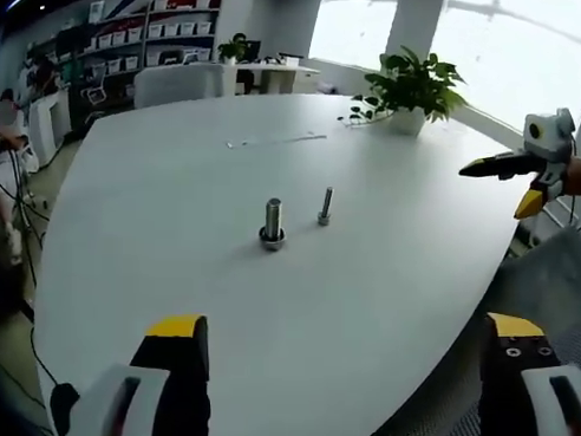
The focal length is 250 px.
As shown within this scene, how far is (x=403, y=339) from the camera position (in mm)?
230

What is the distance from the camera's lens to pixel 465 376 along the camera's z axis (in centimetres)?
17.9

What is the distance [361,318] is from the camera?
0.830 feet

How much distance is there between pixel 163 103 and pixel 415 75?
106.4 centimetres

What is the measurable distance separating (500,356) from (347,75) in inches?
150.56

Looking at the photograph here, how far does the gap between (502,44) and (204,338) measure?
9.601 ft

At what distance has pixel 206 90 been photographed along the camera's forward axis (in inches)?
39.01

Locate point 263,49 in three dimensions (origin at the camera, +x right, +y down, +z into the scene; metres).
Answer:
(-0.722, -3.514, 4.386)

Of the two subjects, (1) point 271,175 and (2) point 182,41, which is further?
(2) point 182,41

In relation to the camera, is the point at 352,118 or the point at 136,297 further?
the point at 352,118

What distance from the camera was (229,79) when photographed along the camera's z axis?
8.000 ft

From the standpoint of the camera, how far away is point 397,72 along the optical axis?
2.633ft

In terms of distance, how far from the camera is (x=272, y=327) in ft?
0.78

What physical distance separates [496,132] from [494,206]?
198.4 centimetres

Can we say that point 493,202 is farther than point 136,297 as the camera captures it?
Yes

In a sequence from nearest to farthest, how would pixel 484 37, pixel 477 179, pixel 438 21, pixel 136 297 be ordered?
pixel 136 297 < pixel 477 179 < pixel 484 37 < pixel 438 21

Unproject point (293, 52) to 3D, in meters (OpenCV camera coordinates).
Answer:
(-0.077, -3.045, 3.908)

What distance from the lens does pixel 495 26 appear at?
1.26 m

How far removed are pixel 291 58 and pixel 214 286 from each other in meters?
3.96

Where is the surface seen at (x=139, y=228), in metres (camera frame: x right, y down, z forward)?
(-0.231, 0.017, 0.330)

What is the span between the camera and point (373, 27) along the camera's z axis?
2.53 m

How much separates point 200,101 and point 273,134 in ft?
1.78

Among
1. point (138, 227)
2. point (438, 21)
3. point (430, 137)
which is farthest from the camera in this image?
point (438, 21)
